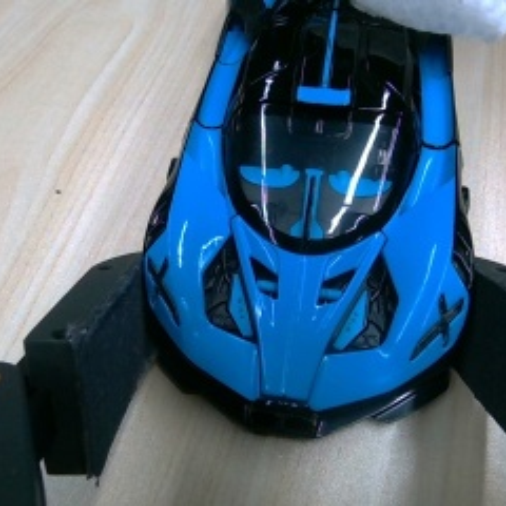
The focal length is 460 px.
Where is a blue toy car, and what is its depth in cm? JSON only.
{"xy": [308, 260], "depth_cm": 8.4}
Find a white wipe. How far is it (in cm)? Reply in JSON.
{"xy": [485, 24], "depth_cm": 10.2}
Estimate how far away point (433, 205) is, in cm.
8.6
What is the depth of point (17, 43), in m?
0.17
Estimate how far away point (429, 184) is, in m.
0.09
